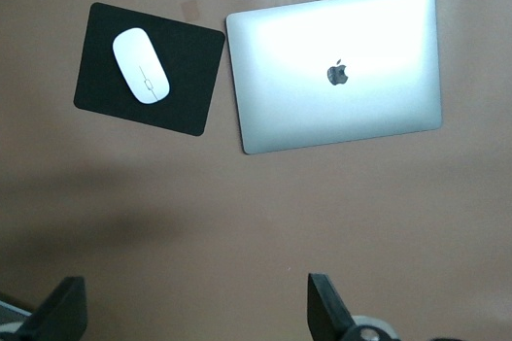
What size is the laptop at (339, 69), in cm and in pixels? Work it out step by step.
Actual span ≈ 30.1 cm
Edge pixels: (234, 84), (437, 56)
Span in pixels = √((437 - 234)² + (84 - 56)²) = 205 px
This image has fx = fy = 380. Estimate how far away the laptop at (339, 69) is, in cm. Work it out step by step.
Depth = focal length · actual span / span in pixels = 380 · 30.1 / 205 = 55.8 cm
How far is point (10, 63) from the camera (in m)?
0.575
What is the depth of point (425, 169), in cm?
58.2
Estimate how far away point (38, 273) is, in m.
0.629
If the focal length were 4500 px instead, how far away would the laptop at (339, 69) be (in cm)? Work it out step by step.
Depth = focal length · actual span / span in pixels = 4500 · 30.1 / 205 = 660.7 cm
